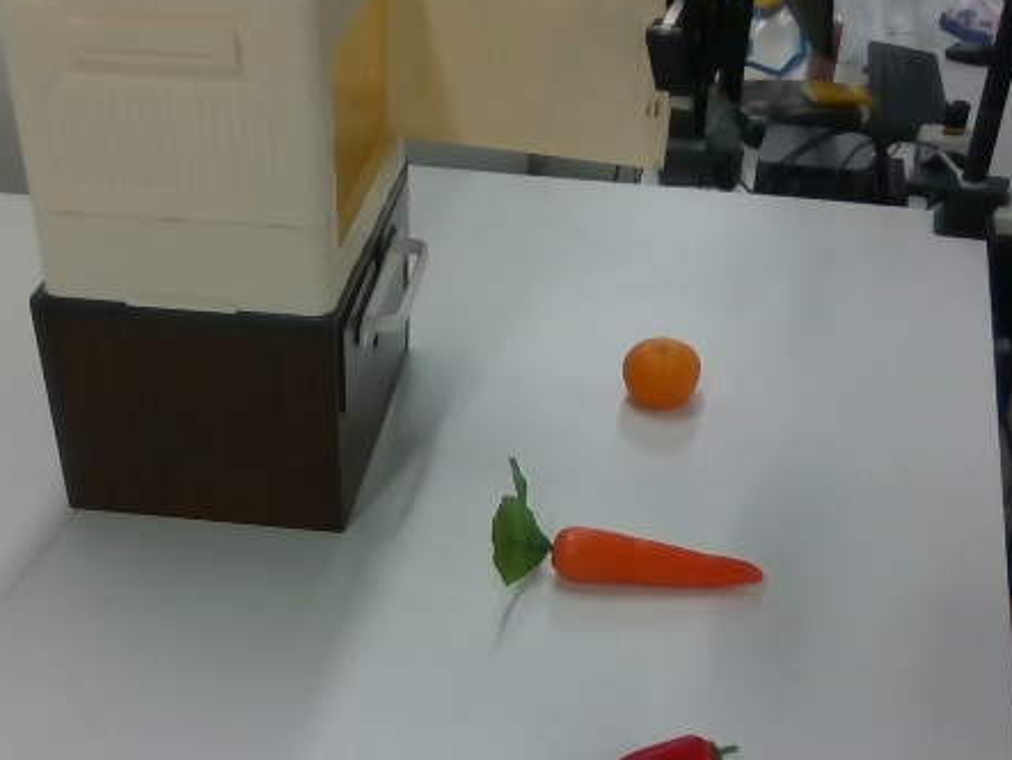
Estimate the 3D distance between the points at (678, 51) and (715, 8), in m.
0.050
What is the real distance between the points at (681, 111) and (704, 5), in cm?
7.9
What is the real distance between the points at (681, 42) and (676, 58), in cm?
1.3
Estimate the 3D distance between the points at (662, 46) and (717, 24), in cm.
6.8
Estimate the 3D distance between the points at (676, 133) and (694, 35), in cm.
7.8
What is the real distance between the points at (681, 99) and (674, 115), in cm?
1.4
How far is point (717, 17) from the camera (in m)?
1.045
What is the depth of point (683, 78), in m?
1.033
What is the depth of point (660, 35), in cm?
100.5
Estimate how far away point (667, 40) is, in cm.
100.4
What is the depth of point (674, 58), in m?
1.017
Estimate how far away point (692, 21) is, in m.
1.018
